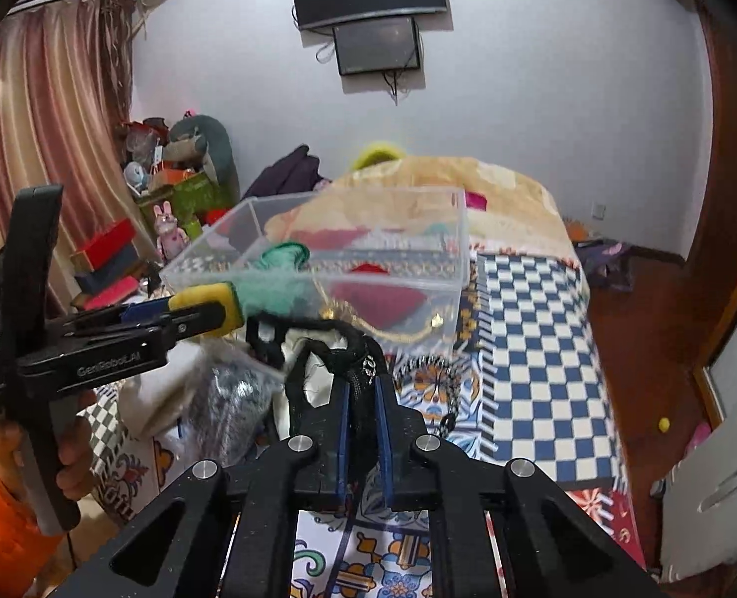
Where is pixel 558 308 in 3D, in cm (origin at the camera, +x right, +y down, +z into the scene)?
(17.2, 0.7, 24.0)

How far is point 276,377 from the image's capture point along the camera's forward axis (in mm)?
182

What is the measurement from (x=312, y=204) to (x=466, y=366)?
240 mm

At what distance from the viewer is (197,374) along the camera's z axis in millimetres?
183

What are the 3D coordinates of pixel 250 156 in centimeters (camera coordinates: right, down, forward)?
(-70.5, -87.1, 162.0)

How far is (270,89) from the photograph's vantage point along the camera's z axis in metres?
1.350

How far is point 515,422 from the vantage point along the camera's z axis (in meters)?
0.171

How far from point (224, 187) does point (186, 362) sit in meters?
1.792

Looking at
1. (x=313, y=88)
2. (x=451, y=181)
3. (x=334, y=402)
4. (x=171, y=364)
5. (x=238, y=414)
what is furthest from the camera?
(x=313, y=88)

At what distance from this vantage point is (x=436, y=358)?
0.724ft

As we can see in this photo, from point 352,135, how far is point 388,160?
0.781 feet

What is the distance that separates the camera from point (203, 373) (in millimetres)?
179

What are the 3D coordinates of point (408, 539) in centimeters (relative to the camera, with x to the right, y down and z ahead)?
(2.3, 12.7, 12.5)

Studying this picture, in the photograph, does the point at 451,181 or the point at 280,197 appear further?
the point at 451,181

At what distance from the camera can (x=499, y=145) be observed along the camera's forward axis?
1.327 m

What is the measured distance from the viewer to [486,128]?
50.75 inches

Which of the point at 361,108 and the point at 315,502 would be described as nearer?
the point at 315,502

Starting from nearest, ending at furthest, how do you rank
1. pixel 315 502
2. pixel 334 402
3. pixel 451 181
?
pixel 315 502 → pixel 334 402 → pixel 451 181

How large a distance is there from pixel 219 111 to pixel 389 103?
1.023 meters

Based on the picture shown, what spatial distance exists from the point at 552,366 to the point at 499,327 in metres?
0.057

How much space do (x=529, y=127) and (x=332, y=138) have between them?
3.411 feet

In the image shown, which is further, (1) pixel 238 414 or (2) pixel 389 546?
(1) pixel 238 414

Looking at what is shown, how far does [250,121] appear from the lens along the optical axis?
1.479m
